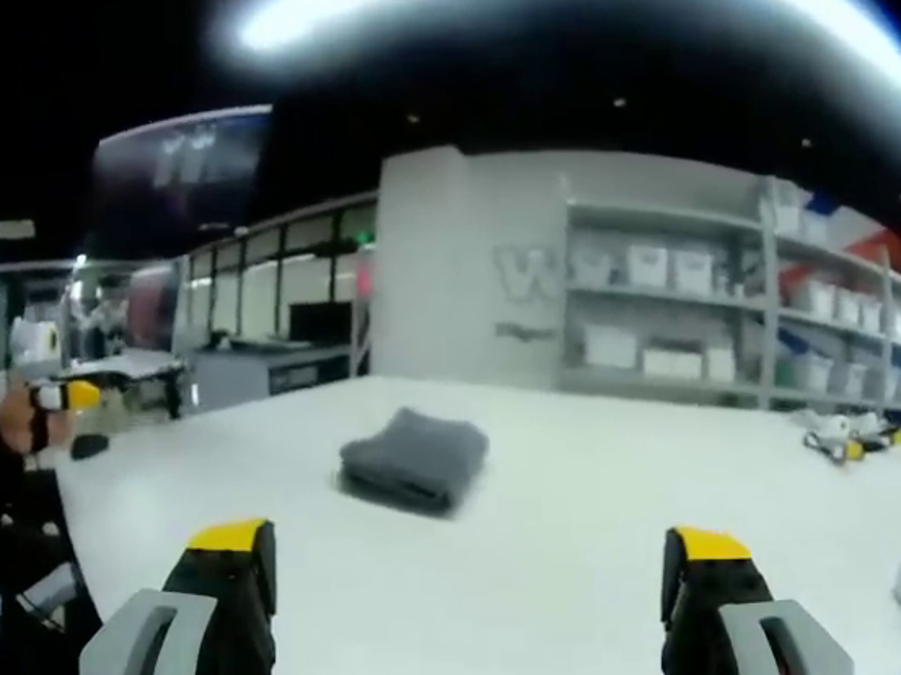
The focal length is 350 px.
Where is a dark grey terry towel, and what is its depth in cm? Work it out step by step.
Location: (422, 462)
Edges: (351, 443), (476, 473)
Size in pixels = √((476 - 351)² + (473 - 443)²) = 129 px
True size ≈ 16.7 cm
Depth = focal length × true size / size in pixels = 350 × 16.7 / 129 = 45.3 cm
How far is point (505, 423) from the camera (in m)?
0.781
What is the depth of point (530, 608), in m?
0.228
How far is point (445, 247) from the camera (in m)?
2.797
